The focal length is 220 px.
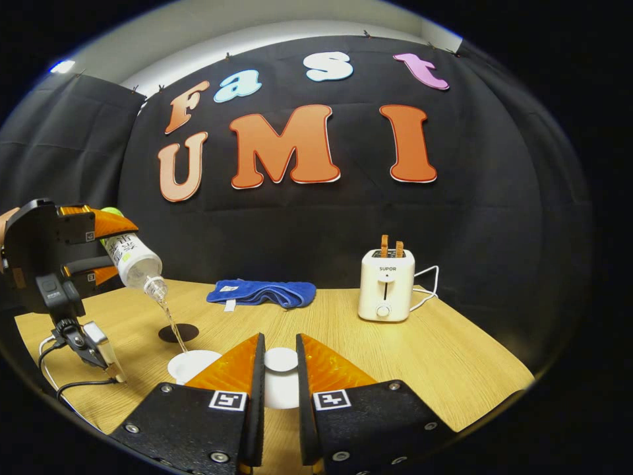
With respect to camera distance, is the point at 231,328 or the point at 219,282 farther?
the point at 219,282

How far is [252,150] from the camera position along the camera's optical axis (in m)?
0.610

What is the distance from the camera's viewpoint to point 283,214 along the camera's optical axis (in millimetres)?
621

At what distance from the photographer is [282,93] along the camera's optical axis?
1.909 feet

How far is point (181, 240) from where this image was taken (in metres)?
0.687

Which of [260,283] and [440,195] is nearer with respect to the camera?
[440,195]

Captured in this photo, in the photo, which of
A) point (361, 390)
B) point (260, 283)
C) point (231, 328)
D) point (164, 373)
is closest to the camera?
point (361, 390)

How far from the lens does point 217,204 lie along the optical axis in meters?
0.649

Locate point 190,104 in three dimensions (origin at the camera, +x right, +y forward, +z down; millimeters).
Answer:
(-534, 654, -718)

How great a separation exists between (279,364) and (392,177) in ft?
1.862

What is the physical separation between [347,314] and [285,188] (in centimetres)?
43.2

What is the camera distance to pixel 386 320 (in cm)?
39.6

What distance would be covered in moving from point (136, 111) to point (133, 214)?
34.49 inches

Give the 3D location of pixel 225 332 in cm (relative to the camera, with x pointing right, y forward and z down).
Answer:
(-18.4, 37.0, 22.8)

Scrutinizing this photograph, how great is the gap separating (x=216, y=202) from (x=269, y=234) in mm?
230

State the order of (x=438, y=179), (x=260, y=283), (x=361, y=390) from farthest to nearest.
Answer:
(x=260, y=283)
(x=438, y=179)
(x=361, y=390)

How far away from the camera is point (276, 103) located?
1.924 feet

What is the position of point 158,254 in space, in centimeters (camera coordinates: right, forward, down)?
(-67.0, 71.1, 8.3)

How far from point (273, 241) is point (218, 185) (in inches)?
11.61

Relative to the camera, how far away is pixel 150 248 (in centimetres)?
71.6

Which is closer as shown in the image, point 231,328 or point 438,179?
point 231,328

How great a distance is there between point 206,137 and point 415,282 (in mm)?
931

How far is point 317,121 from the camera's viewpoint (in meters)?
0.563
